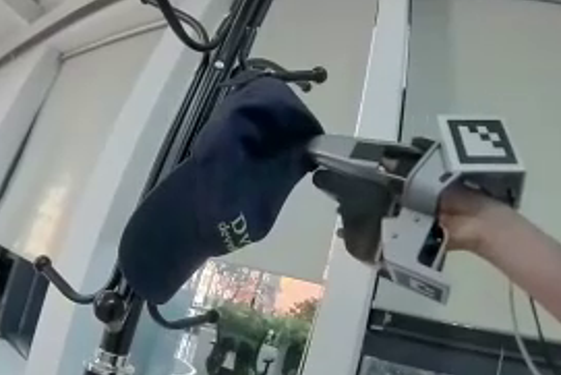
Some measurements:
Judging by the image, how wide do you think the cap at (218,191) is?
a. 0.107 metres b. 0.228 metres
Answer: a
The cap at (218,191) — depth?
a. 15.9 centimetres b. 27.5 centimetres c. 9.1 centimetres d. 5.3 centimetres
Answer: b
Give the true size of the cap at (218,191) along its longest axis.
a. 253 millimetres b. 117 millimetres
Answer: a
